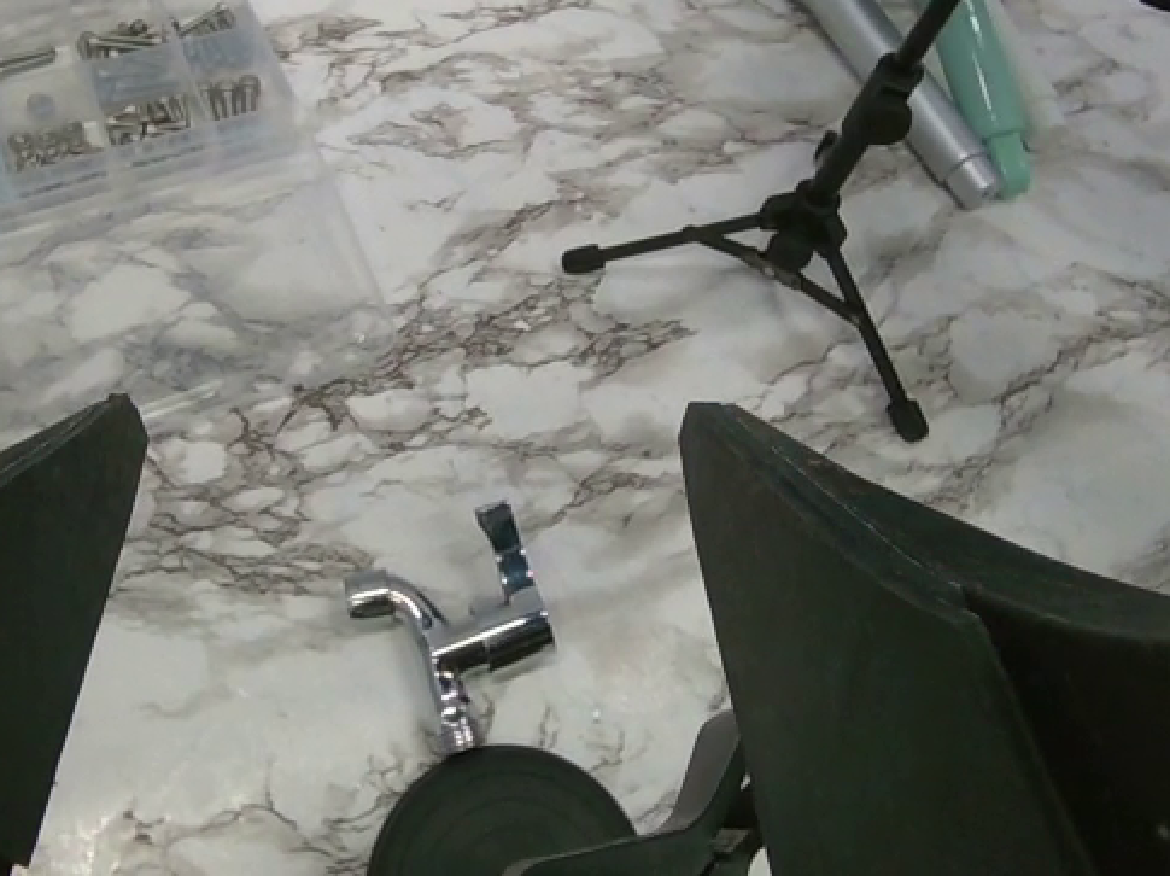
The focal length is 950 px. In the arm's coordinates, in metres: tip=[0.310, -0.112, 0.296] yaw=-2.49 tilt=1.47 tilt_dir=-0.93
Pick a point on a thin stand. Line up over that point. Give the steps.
Thin stand: pixel (802, 215)
Going straight down, the gripper lands at: (378, 743)
Gap right in the image ≈ 0.195 m
Gap up in the image ≈ 0.227 m
Image right, in the arm's axes = (cos(yaw), sin(yaw)) = (cos(-2.49), sin(-2.49)) = (-0.795, -0.606)
Image up, in the arm's axes = (-sin(yaw), cos(yaw)) = (0.606, -0.795)
Move = gap right * image right + gap up * image up = 0.195 * (-0.795, -0.606) + 0.227 * (0.606, -0.795) = (-0.017, -0.299) m
New position = tip + move = (0.310, -0.112) + (-0.017, -0.299) = (0.293, -0.411) m
Distance to move = sqrt((-0.017)^2 + (-0.299)^2) = 0.299 m
Already lined up (within 0.02 m)? 0.299 >= 0.02, so no
